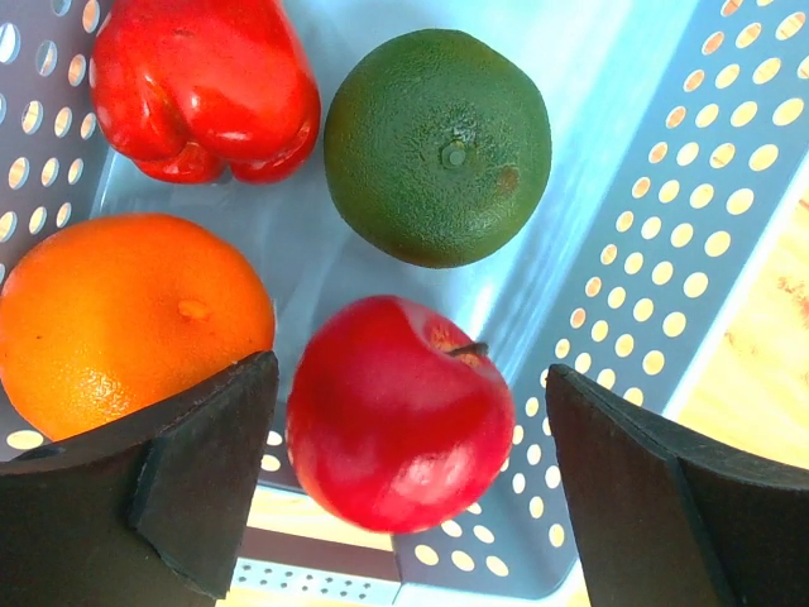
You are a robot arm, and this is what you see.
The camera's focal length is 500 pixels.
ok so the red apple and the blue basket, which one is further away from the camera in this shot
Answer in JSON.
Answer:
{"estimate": "blue basket"}
